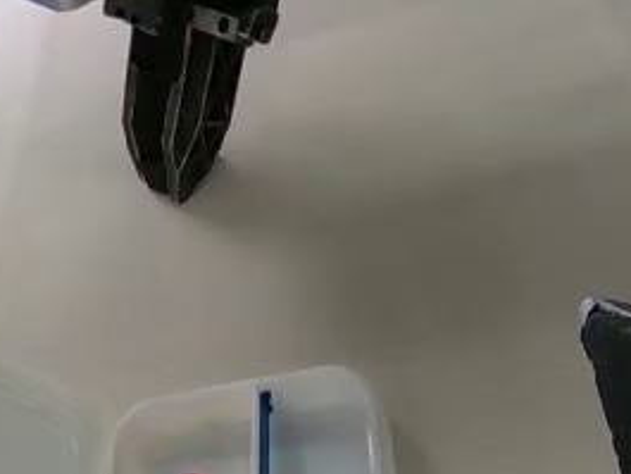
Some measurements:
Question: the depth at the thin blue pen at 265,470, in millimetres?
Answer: roughly 281 mm

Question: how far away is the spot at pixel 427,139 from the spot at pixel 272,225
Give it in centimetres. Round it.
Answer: roughly 7 cm

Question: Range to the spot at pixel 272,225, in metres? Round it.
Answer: roughly 0.37 m

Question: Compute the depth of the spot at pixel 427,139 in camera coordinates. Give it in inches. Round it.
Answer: roughly 15 in

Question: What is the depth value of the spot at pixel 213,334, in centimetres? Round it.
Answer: roughly 34 cm

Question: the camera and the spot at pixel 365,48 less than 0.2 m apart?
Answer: no

